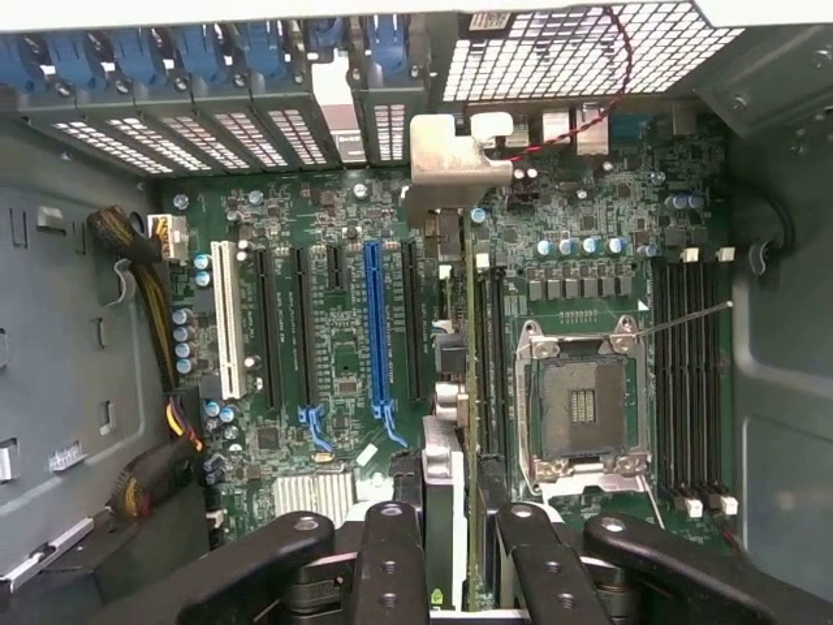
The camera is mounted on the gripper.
Is a leftward move in the image the correct choice for getting from the gpu to the empty CPU socket?
[A] no
[B] yes
A
With only the camera's flash as light, would the empty CPU socket receive more flash light than the gpu?
[A] no
[B] yes
A
Were the wrist camera rolled upside down about its lens axis, would the gpu show up to the left or right of the empty CPU socket?
[A] right
[B] left
A
